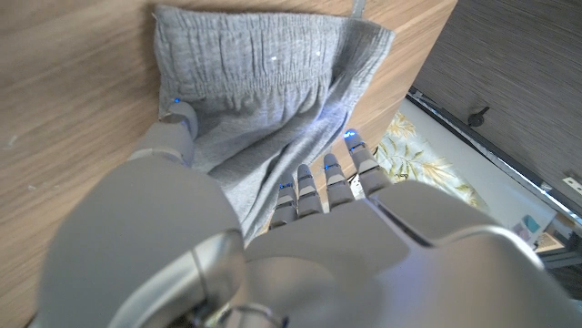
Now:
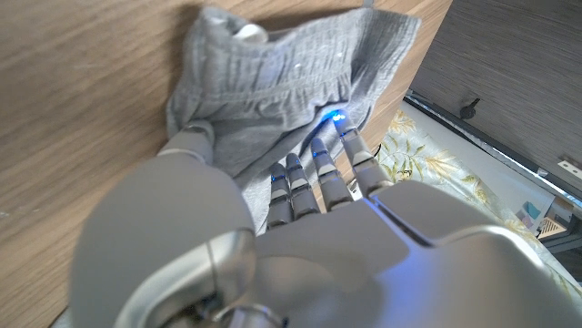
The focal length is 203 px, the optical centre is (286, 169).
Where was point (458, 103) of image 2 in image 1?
[467, 110]
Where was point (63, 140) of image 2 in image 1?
[80, 132]
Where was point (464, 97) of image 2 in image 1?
[473, 104]
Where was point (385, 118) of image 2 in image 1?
[383, 121]
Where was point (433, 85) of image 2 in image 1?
[443, 89]
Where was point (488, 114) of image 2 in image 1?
[497, 123]
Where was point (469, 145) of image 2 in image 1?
[475, 153]
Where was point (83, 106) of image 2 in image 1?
[97, 106]
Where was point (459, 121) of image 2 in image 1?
[467, 128]
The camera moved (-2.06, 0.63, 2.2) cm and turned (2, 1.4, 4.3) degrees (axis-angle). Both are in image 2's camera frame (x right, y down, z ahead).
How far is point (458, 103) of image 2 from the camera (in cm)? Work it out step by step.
Same point in image 1: (467, 110)
Lens distortion: small
Without the rotation = (467, 110) rotated by (-2, -1.4, -4.3) degrees = (452, 106)
Disparity in x = 452 - 458 = -6 px, too small to triangulate
Depth by eye: about 144.4 cm
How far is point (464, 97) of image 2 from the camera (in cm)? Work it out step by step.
Same point in image 1: (473, 104)
Lens distortion: small, but non-square pixels can throw off triangulation
Depth by eye: about 139.5 cm
